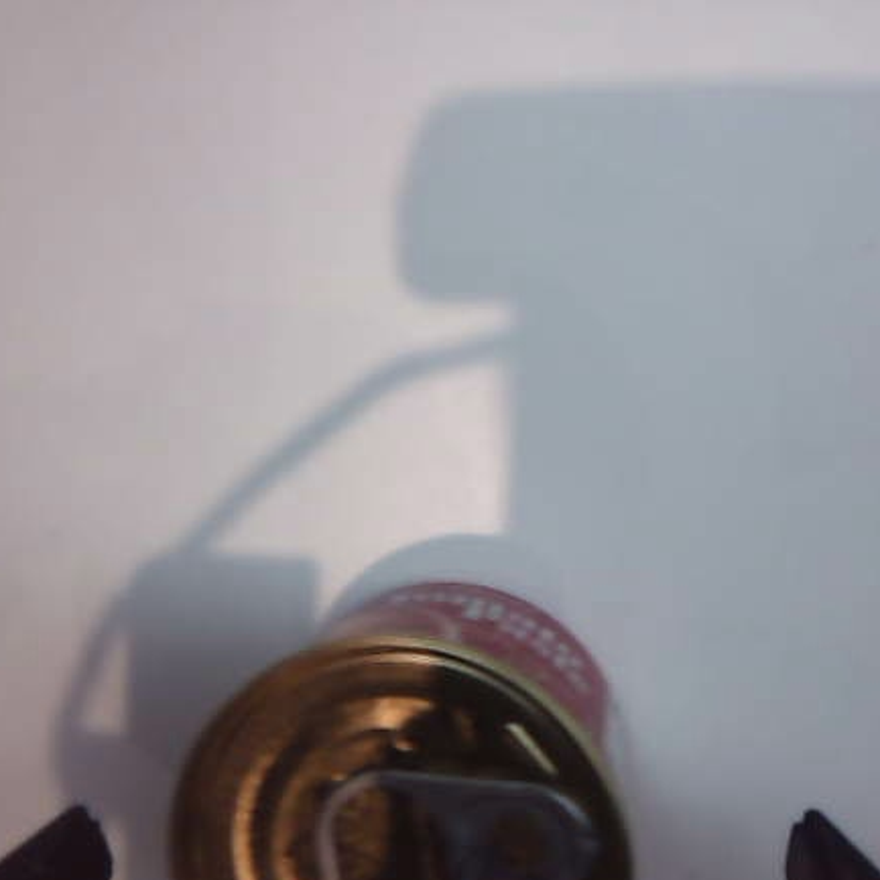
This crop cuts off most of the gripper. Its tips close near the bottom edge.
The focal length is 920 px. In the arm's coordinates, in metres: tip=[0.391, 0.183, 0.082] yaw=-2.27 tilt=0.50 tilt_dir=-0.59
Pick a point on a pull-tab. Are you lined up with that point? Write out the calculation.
Pull-tab: at (519, 844)
Spot straight below the gripper: (471, 792)
Gap right in the image ≈ 0.007 m
Gap up in the image ≈ -0.006 m
Image right, in the arm's axes = (cos(yaw), sin(yaw)) = (cos(-2.27), sin(-2.27)) = (-0.644, -0.765)
Image up, in the arm's axes = (-sin(yaw), cos(yaw)) = (0.765, -0.644)
Move = gap right × image right + gap up × image up = 0.007 × (-0.644, -0.765) + (-0.006) × (0.765, -0.644) = (-0.009, -0.001) m
Goal = tip + move = (0.391, 0.183) + (-0.009, -0.001) = (0.382, 0.182) m
Distance to move = √((-0.009)² + (-0.001)²) = 0.009 m
Lined up (within 0.02 m)? 0.009 < 0.02, so yes
